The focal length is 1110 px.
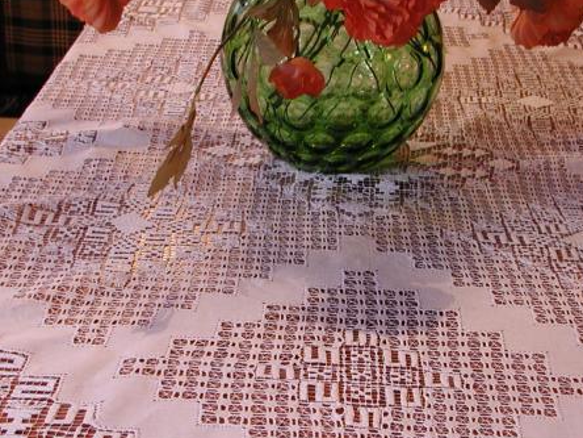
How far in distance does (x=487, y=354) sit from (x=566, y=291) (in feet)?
0.50

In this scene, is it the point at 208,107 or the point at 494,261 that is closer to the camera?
the point at 494,261

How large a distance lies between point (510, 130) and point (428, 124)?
0.37 ft

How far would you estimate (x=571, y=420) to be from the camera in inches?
38.8

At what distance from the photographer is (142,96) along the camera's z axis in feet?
5.31

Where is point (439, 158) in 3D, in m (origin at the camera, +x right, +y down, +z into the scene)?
(0.19, -0.08, 1.46)

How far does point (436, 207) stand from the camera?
4.43 ft

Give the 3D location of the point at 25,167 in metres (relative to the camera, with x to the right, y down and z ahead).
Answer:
(-0.33, -0.06, 1.42)

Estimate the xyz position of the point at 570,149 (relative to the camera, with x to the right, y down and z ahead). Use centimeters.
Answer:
(38, -9, 149)

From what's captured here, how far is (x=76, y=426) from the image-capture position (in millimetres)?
972

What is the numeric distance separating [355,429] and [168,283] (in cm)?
31

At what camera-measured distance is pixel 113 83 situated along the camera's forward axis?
5.44 feet

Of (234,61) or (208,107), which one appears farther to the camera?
(208,107)

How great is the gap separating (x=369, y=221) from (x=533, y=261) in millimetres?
199

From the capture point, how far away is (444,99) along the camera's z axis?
164cm

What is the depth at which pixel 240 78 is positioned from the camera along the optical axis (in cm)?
121

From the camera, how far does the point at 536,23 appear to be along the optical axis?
118 centimetres

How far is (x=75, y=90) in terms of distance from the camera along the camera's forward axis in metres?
1.63

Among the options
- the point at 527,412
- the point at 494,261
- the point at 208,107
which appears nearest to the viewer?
the point at 527,412

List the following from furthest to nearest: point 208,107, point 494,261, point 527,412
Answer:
point 208,107 → point 494,261 → point 527,412

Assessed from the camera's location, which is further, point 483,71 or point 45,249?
point 483,71

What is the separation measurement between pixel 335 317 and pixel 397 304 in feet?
0.23

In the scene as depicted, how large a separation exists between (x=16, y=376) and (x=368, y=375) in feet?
1.07
